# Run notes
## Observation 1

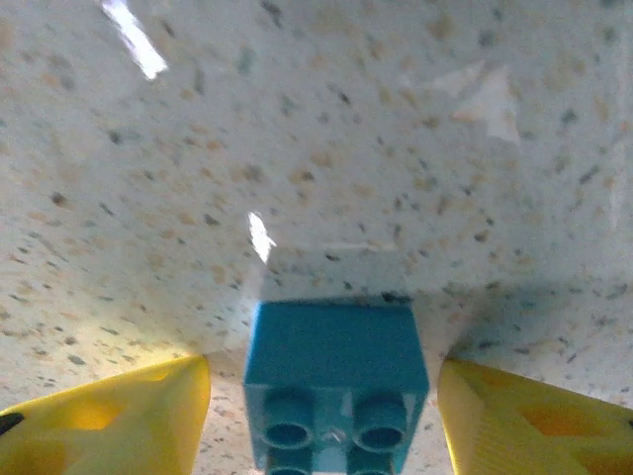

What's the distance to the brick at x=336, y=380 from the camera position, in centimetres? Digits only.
6.6
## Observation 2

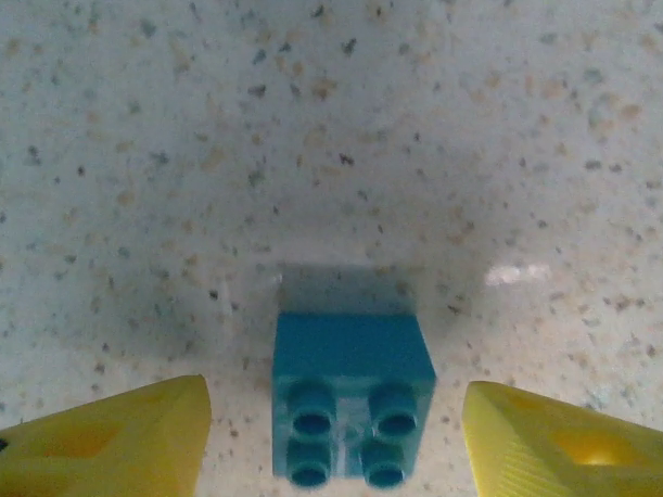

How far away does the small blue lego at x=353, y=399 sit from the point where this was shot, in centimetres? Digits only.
8.3
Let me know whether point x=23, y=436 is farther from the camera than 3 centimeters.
Yes.
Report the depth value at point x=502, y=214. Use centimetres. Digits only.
8.5
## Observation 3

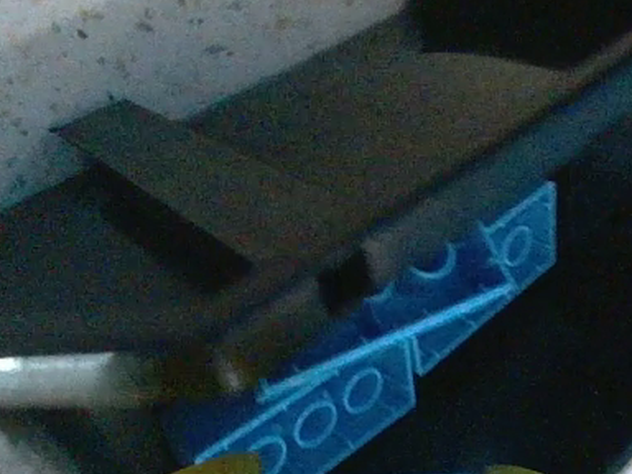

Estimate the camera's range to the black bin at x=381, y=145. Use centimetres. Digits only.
10.7
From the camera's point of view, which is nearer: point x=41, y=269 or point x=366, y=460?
point x=41, y=269
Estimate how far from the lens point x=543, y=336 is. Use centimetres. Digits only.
19.7
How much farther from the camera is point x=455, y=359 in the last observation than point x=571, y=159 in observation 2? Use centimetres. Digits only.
11.7
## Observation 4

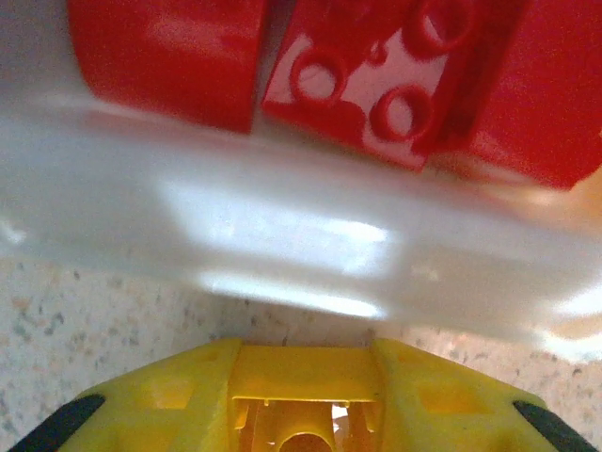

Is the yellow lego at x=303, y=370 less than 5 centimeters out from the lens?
No.
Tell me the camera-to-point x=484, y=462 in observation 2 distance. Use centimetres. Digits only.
8.2
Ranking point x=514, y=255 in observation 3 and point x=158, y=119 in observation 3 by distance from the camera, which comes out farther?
point x=514, y=255 in observation 3
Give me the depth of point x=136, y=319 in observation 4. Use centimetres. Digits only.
9.2
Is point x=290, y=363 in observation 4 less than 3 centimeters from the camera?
No.
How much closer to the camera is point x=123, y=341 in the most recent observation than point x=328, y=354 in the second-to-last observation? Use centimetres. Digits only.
3.9
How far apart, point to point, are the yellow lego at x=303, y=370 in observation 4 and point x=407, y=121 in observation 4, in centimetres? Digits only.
5.7
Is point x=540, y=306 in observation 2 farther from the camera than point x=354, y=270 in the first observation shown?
Yes.
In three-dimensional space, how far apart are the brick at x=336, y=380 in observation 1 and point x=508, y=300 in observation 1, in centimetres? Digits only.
3.9
